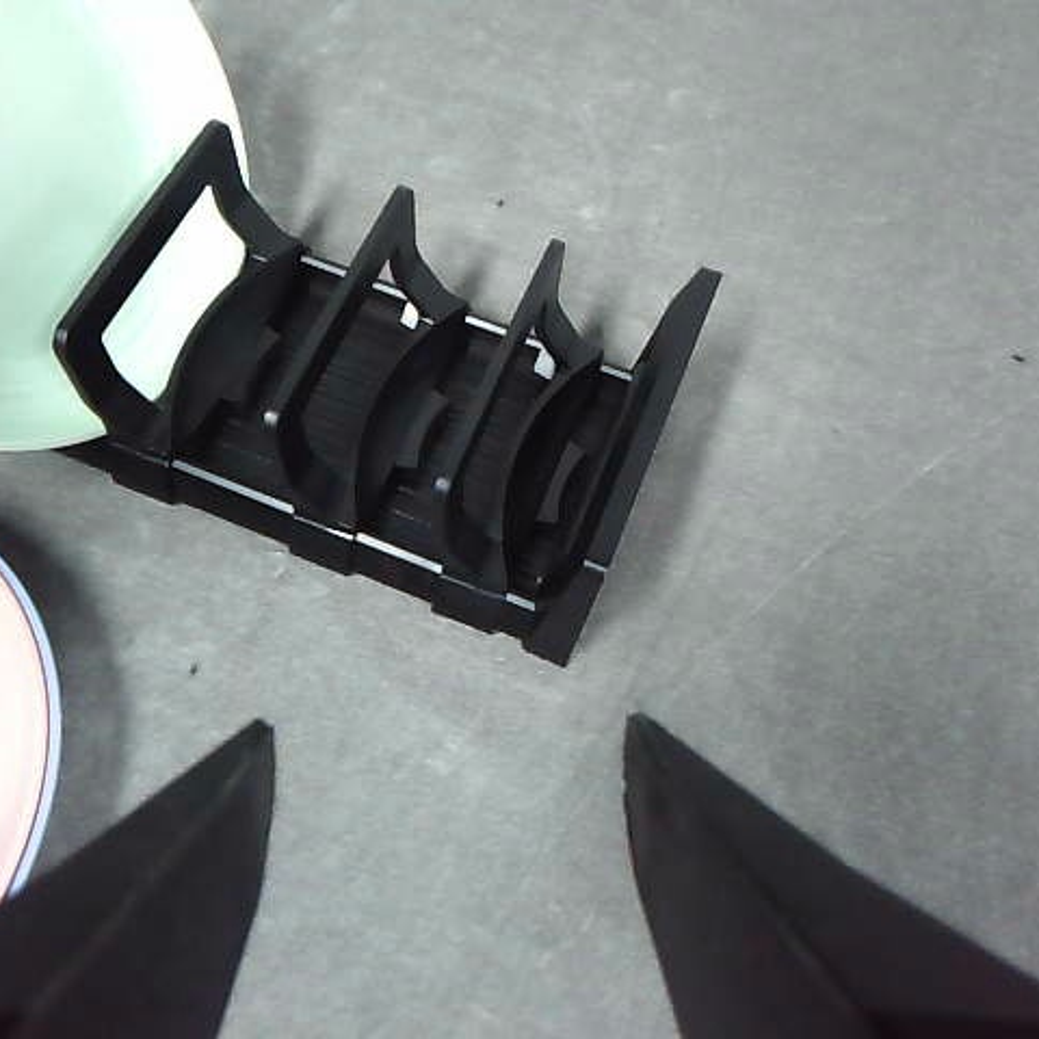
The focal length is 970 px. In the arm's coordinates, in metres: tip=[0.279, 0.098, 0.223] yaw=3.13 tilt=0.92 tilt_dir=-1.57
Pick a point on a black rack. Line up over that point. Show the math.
Black rack: pixel (453, 455)
Going straight down, the gripper lands at: (456, 961)
Error right in the picture ≈ -0.001 m
Error up in the picture ≈ 0.125 m
Picture right, in the arm's axes = (cos(yaw), sin(yaw)) = (cos(3.13), sin(3.13)) = (-1.000, 0.012)
Picture up, in the arm's axes = (-sin(yaw), cos(yaw)) = (-0.012, -1.000)
Move = error right × picture right + error up × picture up = -0.001 × (-1.000, 0.012) + 0.125 × (-0.012, -1.000) = (-0.001, -0.125) m
New position = tip + move = (0.279, 0.098) + (-0.001, -0.125) = (0.278, -0.027) m
Length of the move = √((-0.001)² + (-0.125)²) = 0.125 m
Lined up to begin with (within 0.02 m)? 0.125 ≥ 0.02, so no
